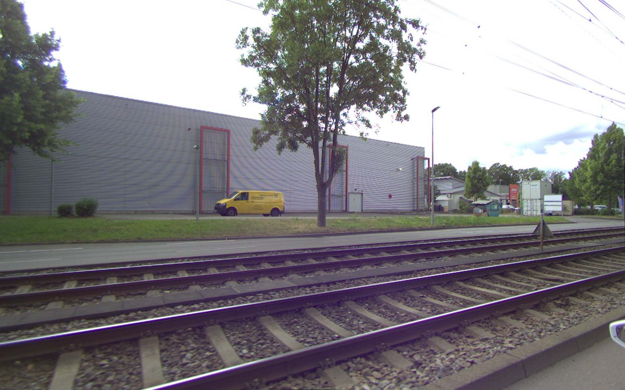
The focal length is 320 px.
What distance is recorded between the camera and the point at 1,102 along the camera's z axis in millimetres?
14367

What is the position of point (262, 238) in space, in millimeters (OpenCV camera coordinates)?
(-2406, 1822, 14625)

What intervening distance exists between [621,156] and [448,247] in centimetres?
4754

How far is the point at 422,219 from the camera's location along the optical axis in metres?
23.6

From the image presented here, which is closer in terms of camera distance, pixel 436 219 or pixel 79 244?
pixel 79 244

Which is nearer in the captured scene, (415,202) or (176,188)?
(176,188)

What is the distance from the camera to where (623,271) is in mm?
6614

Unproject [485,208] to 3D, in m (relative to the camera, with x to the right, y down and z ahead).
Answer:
(19.82, 1.26, 37.25)

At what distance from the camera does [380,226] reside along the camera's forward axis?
65.4ft

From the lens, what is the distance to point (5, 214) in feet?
58.0

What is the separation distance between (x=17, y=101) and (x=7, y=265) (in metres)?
11.4

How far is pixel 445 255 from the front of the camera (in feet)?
28.6

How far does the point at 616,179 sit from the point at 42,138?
201 ft

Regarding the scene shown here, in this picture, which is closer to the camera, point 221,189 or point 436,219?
point 436,219

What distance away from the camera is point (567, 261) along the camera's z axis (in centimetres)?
811

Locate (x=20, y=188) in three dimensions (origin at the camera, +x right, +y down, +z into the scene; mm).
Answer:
(-20448, -579, 22265)

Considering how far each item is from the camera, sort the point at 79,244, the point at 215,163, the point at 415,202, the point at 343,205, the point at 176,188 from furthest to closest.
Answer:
the point at 415,202 > the point at 343,205 > the point at 215,163 > the point at 176,188 > the point at 79,244

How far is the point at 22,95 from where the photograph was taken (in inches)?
666

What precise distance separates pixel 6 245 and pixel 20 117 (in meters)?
6.83

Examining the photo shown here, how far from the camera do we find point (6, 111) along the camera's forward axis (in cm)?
1506

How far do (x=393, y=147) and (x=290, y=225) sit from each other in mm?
29172

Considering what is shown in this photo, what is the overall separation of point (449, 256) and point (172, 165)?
2553 centimetres

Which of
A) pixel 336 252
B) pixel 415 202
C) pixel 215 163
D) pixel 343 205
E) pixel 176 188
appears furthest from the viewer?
pixel 415 202
